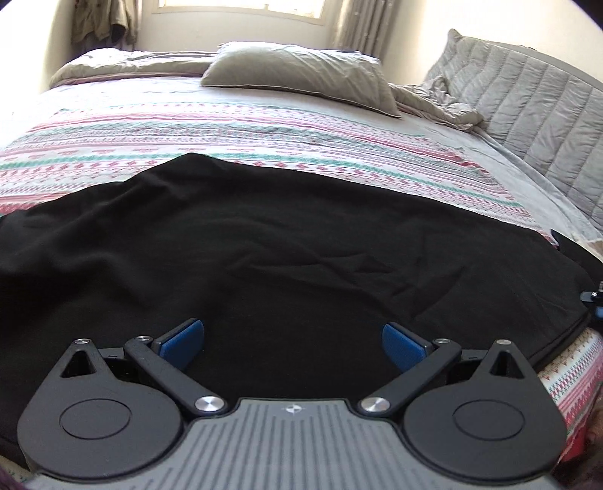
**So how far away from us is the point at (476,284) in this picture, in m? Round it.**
0.25 m

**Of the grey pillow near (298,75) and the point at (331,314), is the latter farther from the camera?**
no

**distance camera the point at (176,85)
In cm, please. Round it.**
66 cm

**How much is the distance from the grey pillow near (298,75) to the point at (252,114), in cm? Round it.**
34 cm

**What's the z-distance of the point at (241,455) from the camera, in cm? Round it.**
4 cm

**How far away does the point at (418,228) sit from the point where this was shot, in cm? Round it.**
29 cm

